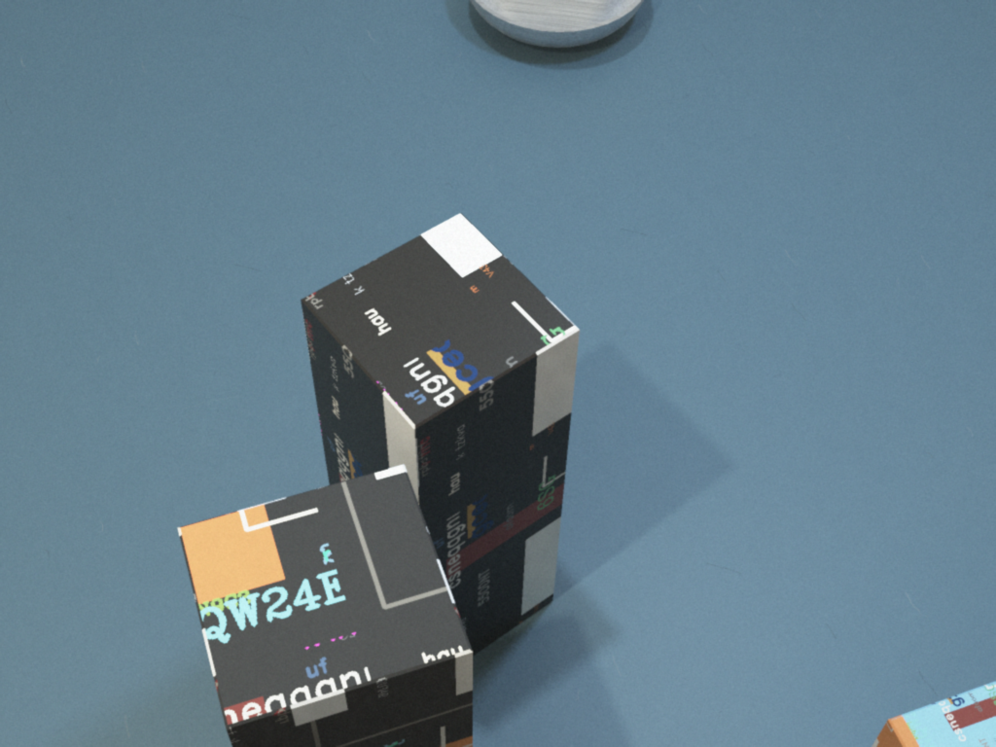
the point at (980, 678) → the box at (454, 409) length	30.2 centimeters
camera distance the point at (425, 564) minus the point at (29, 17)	-45.6 centimeters
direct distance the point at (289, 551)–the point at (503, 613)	20.2 centimeters
